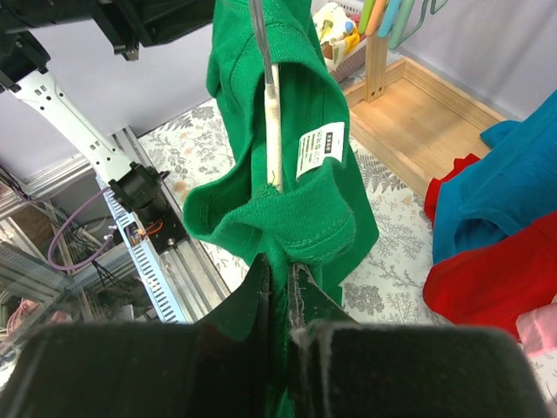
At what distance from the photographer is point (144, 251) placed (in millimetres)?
693

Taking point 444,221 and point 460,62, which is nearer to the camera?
point 444,221

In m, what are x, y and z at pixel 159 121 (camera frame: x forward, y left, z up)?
(0.936, 0.336, 0.252)

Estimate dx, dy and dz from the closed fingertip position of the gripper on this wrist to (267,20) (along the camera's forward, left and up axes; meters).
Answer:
(0.009, 0.006, 0.108)

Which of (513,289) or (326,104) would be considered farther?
(513,289)

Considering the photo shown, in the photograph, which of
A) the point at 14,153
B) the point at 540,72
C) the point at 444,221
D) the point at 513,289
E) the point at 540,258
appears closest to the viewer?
the point at 540,258

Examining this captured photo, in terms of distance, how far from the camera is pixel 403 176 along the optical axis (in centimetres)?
68.8

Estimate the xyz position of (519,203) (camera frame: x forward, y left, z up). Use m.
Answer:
(0.351, -0.247, 0.010)

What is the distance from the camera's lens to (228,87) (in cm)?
17.7

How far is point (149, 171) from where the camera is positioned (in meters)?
0.627

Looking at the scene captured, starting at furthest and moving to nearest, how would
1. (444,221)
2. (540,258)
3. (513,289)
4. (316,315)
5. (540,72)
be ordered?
(540,72), (444,221), (513,289), (540,258), (316,315)

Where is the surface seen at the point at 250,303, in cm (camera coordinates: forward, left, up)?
(8.7, 0.8, -2.3)

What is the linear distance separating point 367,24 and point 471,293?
331 millimetres

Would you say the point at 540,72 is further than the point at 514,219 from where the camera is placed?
Yes

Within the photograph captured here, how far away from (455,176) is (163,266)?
1.910 ft

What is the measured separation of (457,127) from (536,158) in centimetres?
49.1

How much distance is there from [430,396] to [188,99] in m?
1.006

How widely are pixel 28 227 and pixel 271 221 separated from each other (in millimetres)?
990

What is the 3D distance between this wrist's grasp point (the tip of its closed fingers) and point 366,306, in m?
0.478

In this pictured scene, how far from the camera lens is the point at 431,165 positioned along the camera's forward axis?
70.7cm

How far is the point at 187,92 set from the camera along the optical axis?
925mm

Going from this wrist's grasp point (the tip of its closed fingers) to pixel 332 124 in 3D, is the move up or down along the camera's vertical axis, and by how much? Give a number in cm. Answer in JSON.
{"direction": "up", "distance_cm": 6.5}

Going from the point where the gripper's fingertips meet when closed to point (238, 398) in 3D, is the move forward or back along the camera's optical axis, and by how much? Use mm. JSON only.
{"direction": "back", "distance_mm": 101}

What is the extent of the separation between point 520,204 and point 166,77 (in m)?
0.816

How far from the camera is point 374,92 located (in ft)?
2.650

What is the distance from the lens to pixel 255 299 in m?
0.091

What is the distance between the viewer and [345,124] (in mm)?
175
